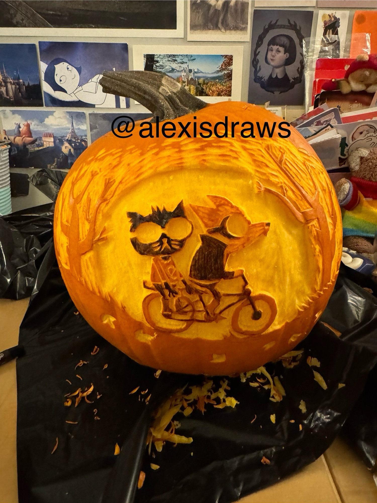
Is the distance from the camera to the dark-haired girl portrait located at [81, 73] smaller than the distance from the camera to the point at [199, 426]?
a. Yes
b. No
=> b. No
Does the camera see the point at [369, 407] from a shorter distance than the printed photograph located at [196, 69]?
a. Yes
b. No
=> a. Yes
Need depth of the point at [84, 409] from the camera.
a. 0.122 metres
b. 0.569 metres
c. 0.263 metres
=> b. 0.569 metres
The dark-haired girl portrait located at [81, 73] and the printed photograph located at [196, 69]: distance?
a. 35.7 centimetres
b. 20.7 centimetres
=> b. 20.7 centimetres
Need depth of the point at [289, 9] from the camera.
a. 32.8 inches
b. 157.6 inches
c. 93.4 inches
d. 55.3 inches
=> a. 32.8 inches
